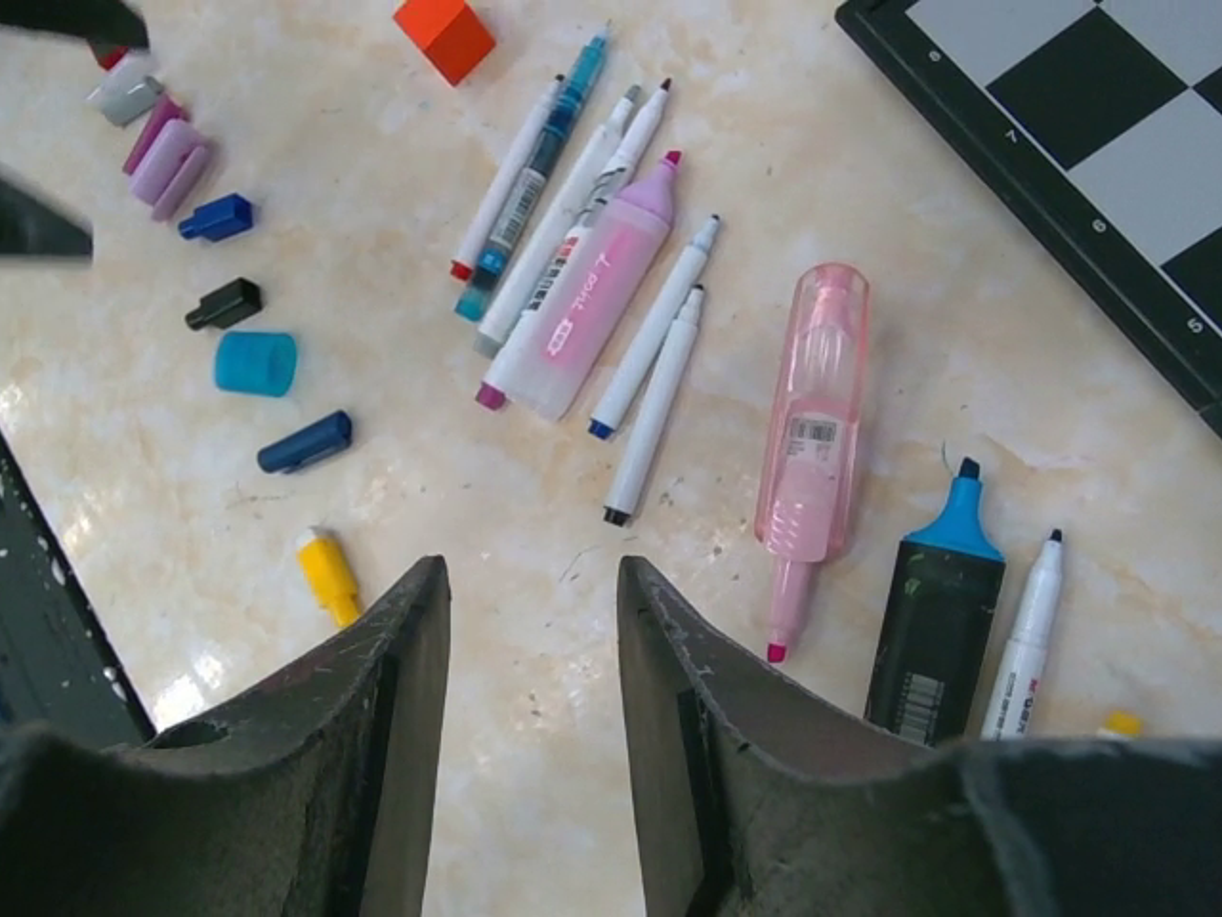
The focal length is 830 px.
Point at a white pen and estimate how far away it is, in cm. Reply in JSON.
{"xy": [694, 258], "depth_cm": 27.7}
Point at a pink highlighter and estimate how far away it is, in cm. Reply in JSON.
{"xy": [806, 491], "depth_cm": 24.4}
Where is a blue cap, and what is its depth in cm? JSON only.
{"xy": [321, 438], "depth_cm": 32.0}
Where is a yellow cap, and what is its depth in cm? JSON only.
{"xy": [333, 583], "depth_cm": 30.6}
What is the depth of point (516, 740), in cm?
28.0
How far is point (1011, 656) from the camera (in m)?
0.223
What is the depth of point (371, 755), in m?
0.078
